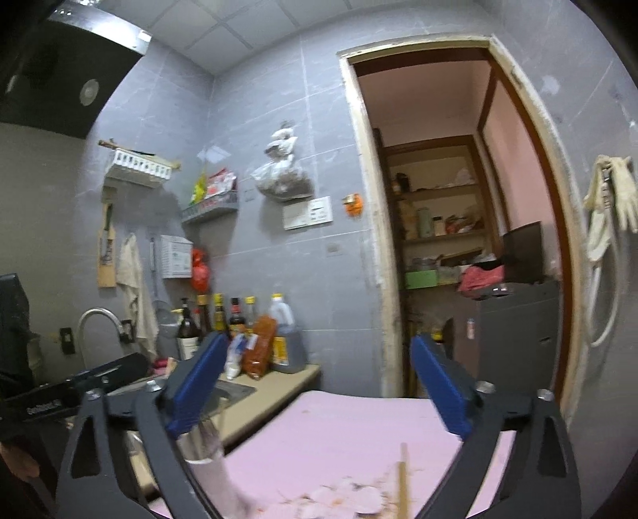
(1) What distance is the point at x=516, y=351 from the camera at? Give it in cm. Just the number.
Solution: 78.5
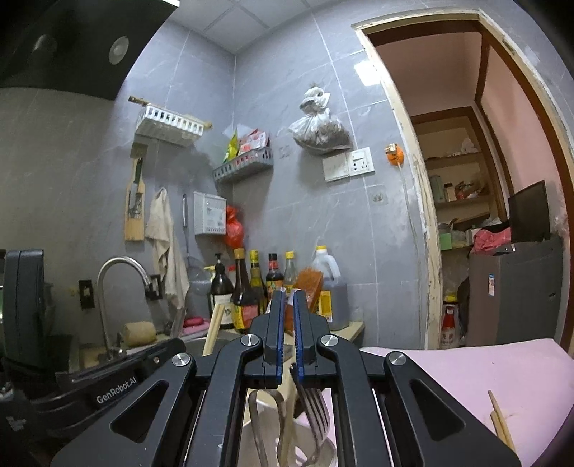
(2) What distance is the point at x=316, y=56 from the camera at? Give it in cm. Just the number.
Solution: 73.4
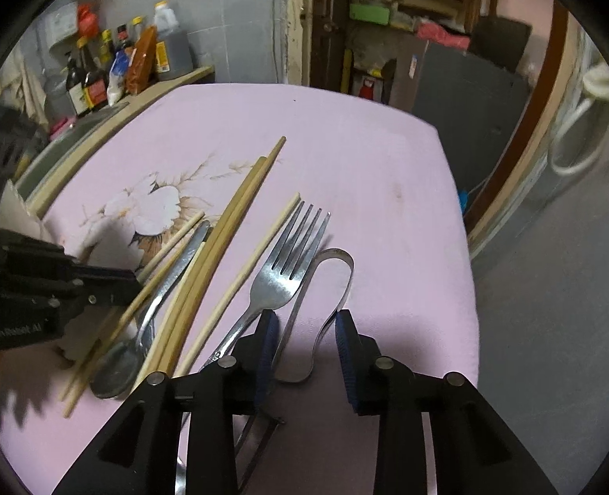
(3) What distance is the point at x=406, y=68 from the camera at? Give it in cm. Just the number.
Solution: 77.0
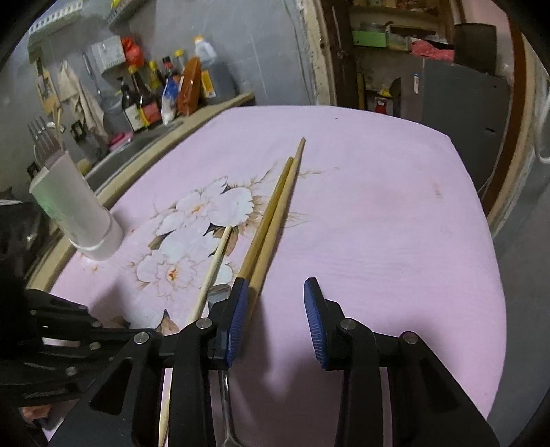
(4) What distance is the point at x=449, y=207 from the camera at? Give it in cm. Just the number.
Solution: 14.0
